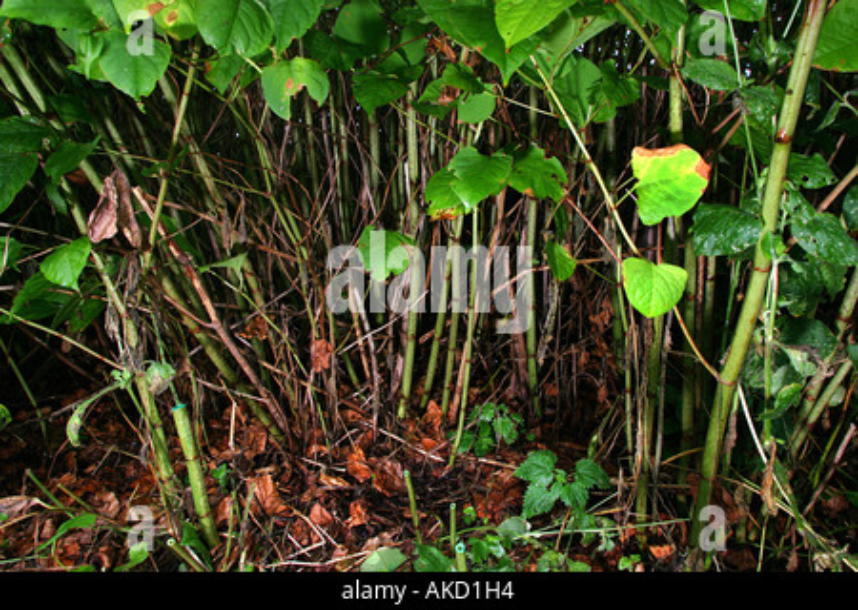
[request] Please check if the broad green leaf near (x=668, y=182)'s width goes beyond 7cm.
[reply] yes
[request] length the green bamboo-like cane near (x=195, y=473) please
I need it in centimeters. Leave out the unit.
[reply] 25.0
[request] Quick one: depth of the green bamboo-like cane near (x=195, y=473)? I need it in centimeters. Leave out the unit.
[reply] 113.1
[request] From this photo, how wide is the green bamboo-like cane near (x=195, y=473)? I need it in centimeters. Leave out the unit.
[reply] 2.6
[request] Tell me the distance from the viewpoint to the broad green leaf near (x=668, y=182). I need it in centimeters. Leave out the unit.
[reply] 84.0
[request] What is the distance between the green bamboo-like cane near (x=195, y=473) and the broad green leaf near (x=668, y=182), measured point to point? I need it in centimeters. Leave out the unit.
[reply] 89.3
